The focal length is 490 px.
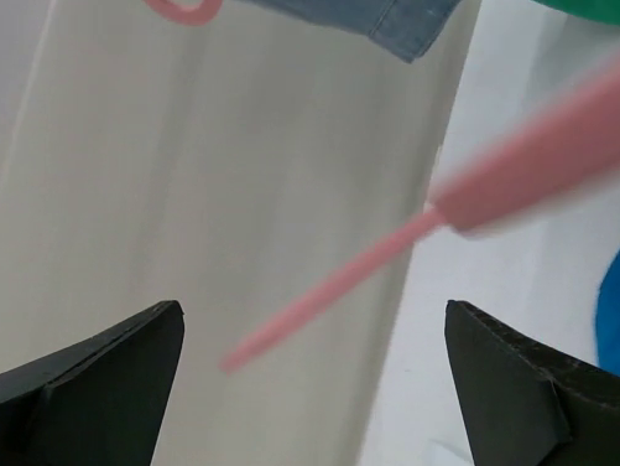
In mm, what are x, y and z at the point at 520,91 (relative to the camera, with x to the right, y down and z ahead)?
(266, -179, 609)

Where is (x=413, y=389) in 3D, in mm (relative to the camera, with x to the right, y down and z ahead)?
(140, 211, 635)

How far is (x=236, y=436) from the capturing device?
695mm

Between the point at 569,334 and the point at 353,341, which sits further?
the point at 353,341

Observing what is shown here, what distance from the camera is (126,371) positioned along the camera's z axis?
111mm

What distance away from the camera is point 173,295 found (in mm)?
650

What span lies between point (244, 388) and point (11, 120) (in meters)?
0.448

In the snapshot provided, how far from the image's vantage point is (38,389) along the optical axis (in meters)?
0.082

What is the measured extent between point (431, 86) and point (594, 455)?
2.523 feet

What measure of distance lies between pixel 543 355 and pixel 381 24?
1.123 feet

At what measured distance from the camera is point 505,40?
669 millimetres

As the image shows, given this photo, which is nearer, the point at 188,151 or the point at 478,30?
the point at 188,151

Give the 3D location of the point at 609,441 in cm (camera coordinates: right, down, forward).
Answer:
(3.9, 2.7, 5.9)

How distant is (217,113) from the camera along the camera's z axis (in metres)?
0.658

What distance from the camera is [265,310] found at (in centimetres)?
69.9

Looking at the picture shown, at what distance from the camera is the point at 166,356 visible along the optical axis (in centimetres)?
13.7

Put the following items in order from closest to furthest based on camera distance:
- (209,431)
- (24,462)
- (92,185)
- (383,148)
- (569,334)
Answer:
1. (24,462)
2. (569,334)
3. (92,185)
4. (209,431)
5. (383,148)

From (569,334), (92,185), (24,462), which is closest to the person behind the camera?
(24,462)

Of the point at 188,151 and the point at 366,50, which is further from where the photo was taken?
the point at 366,50

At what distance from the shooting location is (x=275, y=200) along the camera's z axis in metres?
0.695

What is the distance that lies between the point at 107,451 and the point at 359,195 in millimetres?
661

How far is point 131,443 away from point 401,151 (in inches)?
27.46

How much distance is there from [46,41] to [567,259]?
0.618 meters
